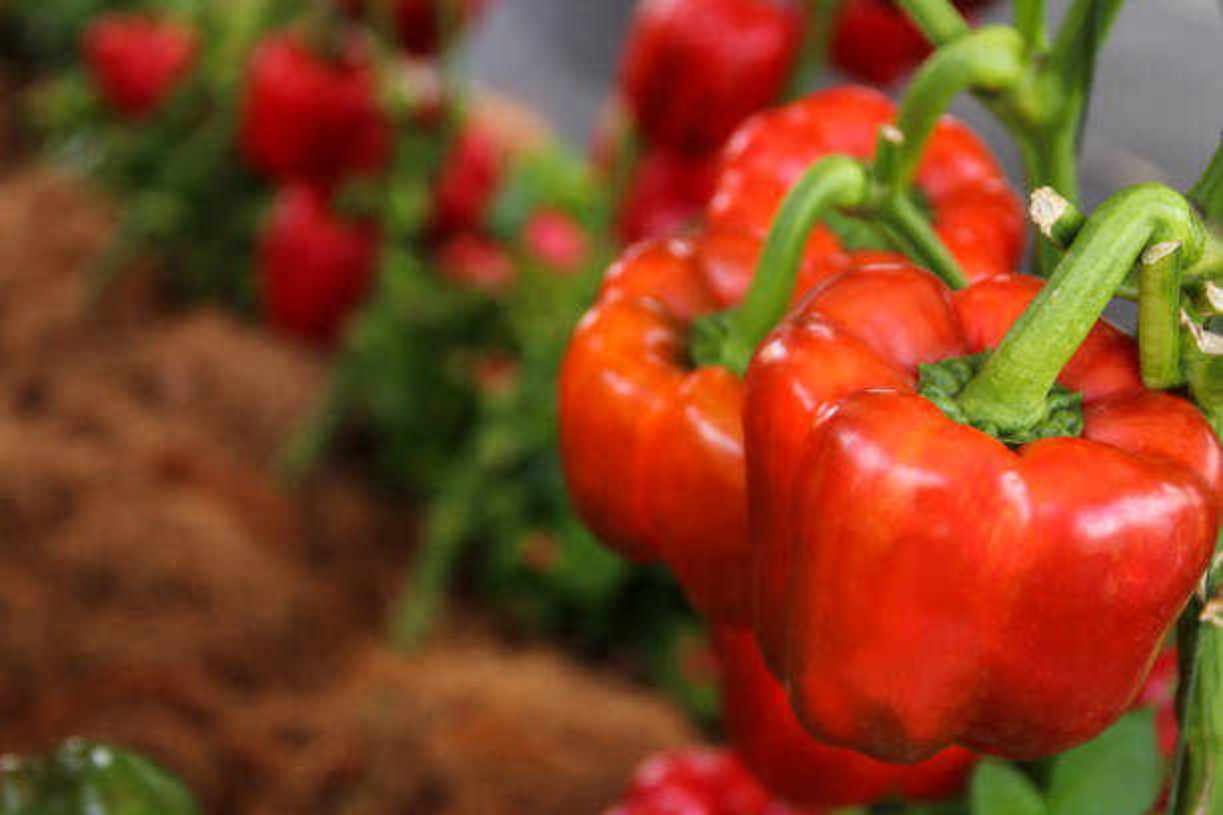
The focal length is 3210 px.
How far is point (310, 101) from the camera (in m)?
1.905
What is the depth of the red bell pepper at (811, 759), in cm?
125.2
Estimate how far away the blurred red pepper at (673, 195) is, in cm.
181.4
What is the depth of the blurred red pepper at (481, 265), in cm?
192.0
